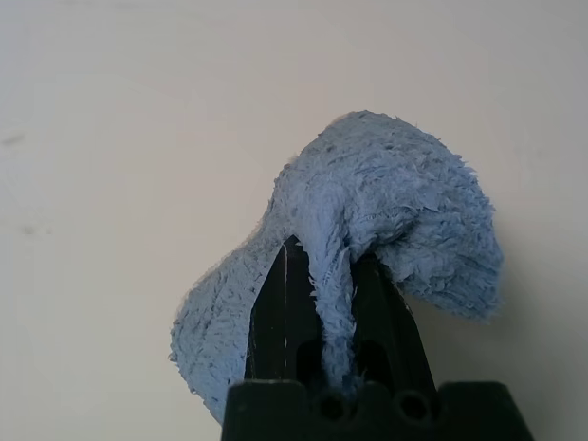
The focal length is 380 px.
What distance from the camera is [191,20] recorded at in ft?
0.959

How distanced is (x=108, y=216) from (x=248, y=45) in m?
0.156

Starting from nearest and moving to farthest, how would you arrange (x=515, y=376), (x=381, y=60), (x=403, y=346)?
(x=403, y=346) → (x=515, y=376) → (x=381, y=60)

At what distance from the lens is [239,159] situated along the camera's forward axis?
0.238 meters

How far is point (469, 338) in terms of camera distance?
0.187 m

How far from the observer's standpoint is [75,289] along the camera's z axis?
0.742 ft

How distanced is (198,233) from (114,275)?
5.8cm

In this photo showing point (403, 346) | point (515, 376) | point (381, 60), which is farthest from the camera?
point (381, 60)

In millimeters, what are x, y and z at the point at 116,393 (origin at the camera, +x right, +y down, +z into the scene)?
(-96, 94, 200)

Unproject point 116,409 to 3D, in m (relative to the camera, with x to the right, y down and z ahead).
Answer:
(-0.095, 0.101, 0.198)

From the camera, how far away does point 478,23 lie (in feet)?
0.803

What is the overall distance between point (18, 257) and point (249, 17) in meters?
0.235

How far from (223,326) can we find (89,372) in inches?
5.42

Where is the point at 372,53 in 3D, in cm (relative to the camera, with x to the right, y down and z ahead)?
(5.3, -11.3, 25.1)

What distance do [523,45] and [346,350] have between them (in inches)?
9.56

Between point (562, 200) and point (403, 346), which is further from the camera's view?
point (562, 200)

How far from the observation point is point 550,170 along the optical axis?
20.4 centimetres

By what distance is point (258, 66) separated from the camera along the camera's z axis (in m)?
0.263

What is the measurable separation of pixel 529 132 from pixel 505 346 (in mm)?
121

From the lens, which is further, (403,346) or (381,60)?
(381,60)

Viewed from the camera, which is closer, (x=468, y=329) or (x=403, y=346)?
(x=403, y=346)

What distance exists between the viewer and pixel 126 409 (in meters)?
0.197

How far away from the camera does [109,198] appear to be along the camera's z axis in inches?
9.66
